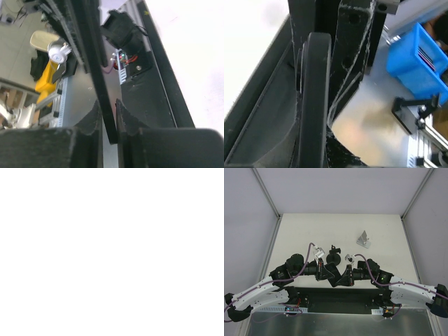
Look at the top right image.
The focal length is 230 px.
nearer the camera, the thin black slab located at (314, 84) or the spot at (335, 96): The thin black slab located at (314, 84).
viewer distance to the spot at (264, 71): 44.5 cm.
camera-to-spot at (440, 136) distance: 81.0 cm.
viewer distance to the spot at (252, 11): 46.9 cm.
